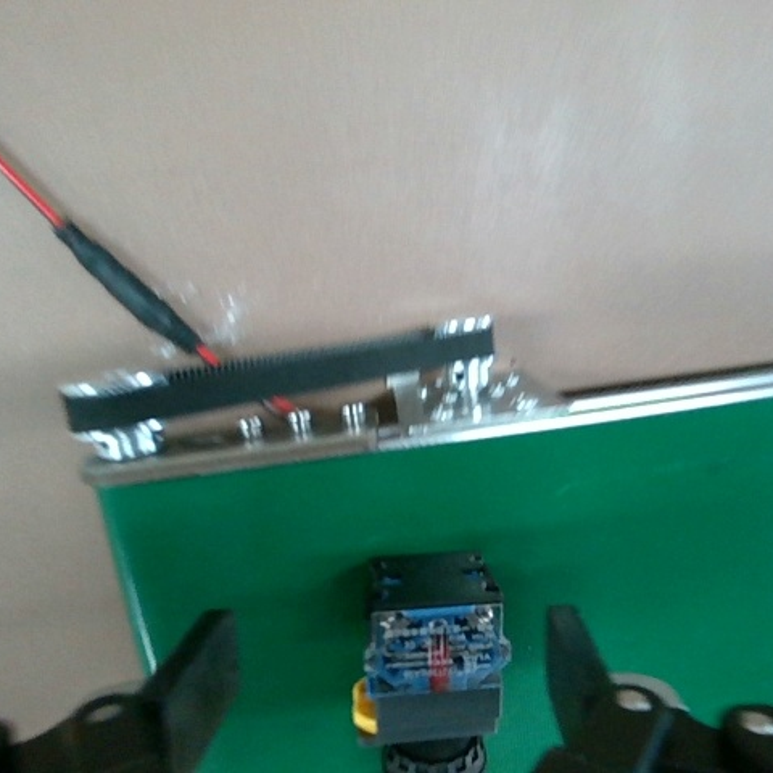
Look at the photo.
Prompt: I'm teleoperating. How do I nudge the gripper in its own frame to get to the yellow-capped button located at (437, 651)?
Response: right 1.2 cm, down 0.2 cm, back 0.7 cm

